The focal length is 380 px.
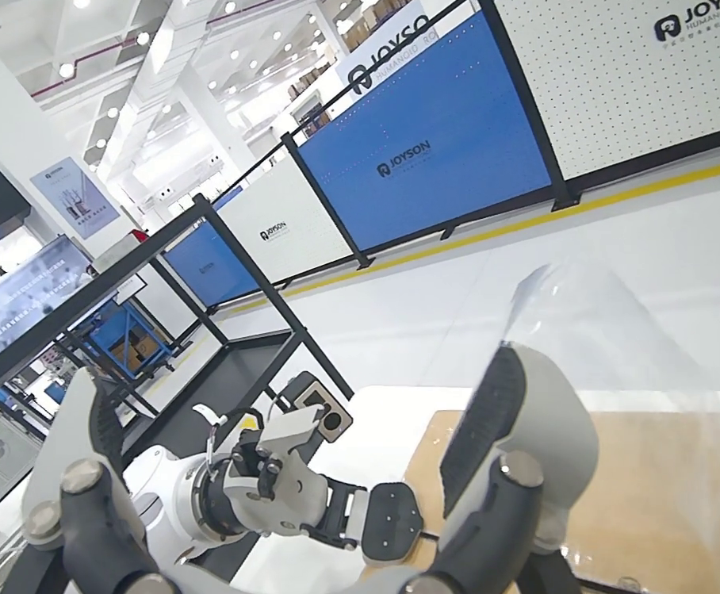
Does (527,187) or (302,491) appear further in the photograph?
(527,187)

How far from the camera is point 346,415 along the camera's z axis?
0.356 m

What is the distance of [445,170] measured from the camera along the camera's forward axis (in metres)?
2.454

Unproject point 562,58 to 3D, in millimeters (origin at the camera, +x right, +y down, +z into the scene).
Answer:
(933, -1093, 1900)

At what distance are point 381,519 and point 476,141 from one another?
92.45 inches

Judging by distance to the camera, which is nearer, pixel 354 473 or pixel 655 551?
pixel 655 551

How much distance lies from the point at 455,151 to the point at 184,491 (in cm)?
239.4

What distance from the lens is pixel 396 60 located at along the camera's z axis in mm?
2201

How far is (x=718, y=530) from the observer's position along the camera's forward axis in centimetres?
19.5

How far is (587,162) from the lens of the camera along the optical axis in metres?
2.163

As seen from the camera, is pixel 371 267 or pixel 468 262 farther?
pixel 371 267

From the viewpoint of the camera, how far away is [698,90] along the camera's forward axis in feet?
5.803

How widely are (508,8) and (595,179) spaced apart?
0.972 m

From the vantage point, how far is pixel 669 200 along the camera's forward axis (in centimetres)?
180.1

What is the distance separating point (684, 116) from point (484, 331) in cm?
135.2

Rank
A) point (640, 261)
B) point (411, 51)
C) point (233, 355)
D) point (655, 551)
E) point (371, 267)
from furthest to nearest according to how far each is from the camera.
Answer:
point (371, 267) > point (411, 51) > point (640, 261) > point (233, 355) > point (655, 551)

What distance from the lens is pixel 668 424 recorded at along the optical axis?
25.1 centimetres

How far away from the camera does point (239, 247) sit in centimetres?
75.9

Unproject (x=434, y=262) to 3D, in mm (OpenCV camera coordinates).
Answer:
(467, -190, 2540)

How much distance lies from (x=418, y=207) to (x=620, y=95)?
1.179m

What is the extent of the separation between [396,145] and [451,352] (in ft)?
4.575

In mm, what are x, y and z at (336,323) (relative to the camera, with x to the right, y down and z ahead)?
(-158, 212, 2531)

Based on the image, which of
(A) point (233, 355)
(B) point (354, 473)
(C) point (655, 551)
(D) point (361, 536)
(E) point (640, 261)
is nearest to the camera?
(C) point (655, 551)
